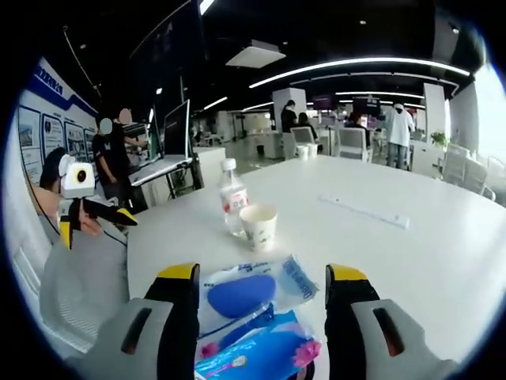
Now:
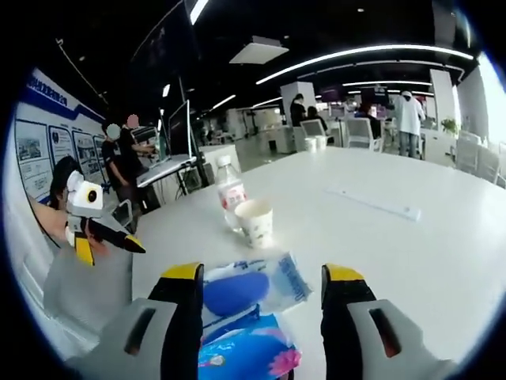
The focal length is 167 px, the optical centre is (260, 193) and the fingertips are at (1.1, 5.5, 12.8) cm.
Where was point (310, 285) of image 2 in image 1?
[317, 284]
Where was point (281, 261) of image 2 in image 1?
[284, 264]
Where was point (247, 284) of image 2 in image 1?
[253, 286]
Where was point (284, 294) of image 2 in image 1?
[291, 294]
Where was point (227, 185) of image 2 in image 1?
[231, 189]
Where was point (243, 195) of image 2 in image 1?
[246, 200]
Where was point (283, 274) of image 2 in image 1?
[288, 275]
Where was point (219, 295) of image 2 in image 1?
[226, 297]
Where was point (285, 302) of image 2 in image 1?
[294, 300]
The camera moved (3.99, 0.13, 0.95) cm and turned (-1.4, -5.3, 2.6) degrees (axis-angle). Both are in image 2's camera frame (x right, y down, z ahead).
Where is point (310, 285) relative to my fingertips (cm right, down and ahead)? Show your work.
Same point in image 1: (317, 284)
Lens distortion: too large to triangulate
Depth ≈ 19.0 cm
Right of the camera ≈ 6.5 cm
Down from the camera ≈ 12.2 cm
Offset = (right, down, depth) - fingertips = (6.5, 12.2, 19.0) - (1.1, 5.5, 12.8) = (5.4, 6.7, 6.2) cm
Between the fingers? no
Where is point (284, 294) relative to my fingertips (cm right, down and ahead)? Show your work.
Same point in image 1: (291, 294)
Lens distortion: too large to triangulate
Depth ≈ 20.3 cm
Right of the camera ≈ 3.3 cm
Down from the camera ≈ 14.2 cm
Offset = (right, down, depth) - fingertips = (3.3, 14.2, 20.3) - (1.1, 5.5, 12.8) = (2.2, 8.7, 7.5) cm
Between the fingers? no
